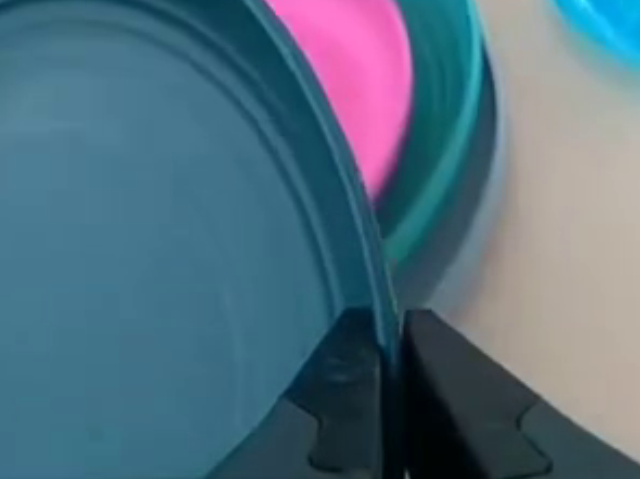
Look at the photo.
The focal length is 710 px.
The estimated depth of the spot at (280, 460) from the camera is 6.2 cm.
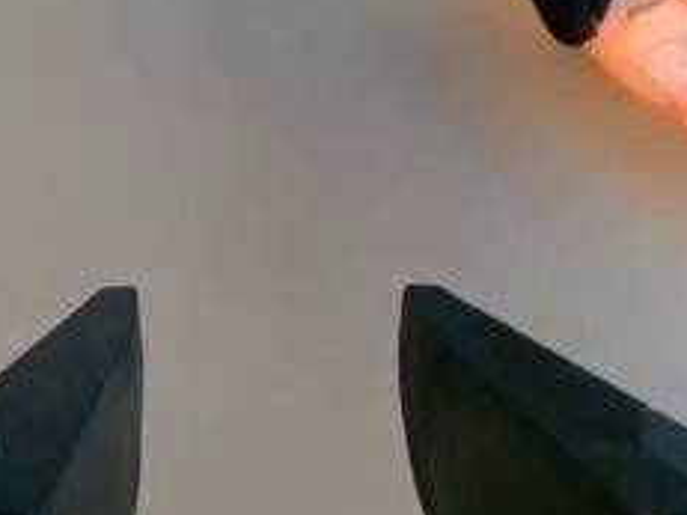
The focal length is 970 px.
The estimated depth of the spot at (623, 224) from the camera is 31.1 cm.
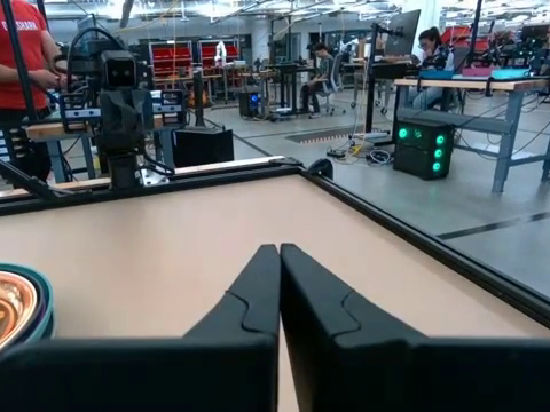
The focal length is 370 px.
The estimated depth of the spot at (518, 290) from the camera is 39.9 cm.
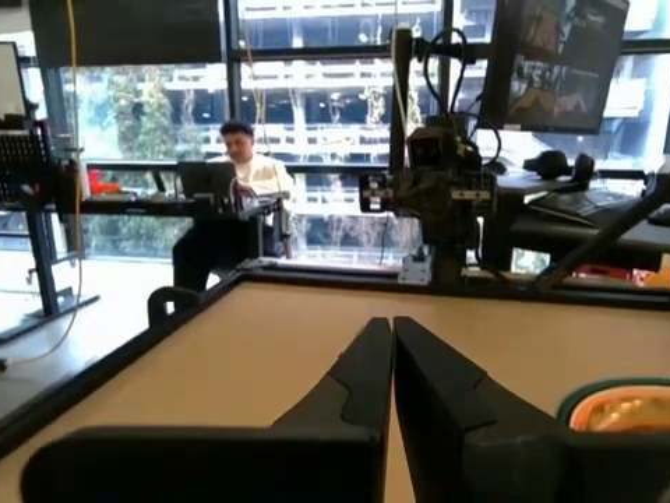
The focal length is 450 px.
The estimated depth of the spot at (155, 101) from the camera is 315.3 cm.
